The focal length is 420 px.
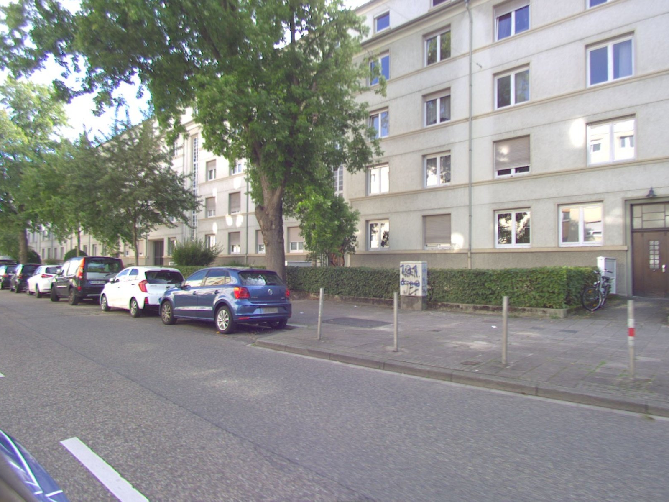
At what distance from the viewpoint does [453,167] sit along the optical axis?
19622 millimetres

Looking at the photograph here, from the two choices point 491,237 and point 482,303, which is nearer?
point 482,303

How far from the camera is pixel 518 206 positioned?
17.5 meters

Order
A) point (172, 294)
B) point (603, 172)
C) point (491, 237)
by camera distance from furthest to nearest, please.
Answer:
point (491, 237), point (603, 172), point (172, 294)

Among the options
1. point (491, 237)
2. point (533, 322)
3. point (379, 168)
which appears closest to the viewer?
point (533, 322)

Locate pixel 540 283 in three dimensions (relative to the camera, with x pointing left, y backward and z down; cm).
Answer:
(-505, -1001, 78)

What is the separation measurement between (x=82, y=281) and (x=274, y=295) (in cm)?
1020

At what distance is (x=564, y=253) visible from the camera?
16159 millimetres

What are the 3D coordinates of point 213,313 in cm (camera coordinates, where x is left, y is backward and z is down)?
(261, -920, 133)

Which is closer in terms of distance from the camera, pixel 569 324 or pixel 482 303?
pixel 569 324

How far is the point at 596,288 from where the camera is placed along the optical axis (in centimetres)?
1093

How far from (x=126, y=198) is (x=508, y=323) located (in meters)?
19.9

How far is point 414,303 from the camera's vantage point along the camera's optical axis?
12.0m

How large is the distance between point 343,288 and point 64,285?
1077 centimetres

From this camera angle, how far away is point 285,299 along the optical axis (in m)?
9.67

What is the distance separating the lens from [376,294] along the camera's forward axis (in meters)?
14.1

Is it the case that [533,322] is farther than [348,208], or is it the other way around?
[348,208]

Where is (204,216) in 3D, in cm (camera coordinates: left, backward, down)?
(1093, -3558, -280)

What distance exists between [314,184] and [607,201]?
10.9m

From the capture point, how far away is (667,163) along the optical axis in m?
14.0

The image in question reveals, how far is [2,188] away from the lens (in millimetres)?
38504

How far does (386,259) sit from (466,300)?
1086 cm

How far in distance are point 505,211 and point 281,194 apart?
9895 mm
